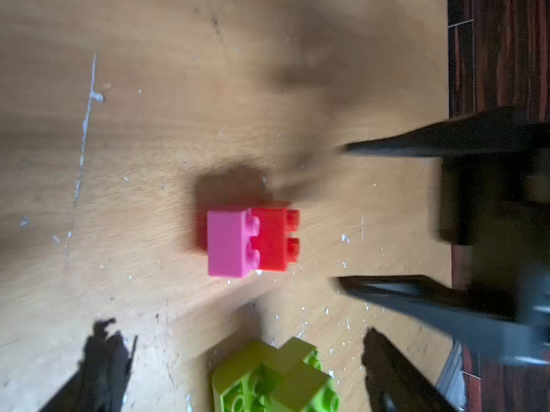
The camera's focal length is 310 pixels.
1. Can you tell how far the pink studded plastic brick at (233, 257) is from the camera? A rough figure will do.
Roughly 16 centimetres.
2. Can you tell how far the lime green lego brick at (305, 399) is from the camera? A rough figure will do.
Roughly 16 centimetres.
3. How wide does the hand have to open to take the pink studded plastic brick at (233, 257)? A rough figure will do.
My estimate is 2 centimetres.
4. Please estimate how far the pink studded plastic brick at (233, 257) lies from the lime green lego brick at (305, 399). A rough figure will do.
Estimated: 8 centimetres.
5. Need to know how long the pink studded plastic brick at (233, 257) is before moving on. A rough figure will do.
Looks like 3 centimetres.
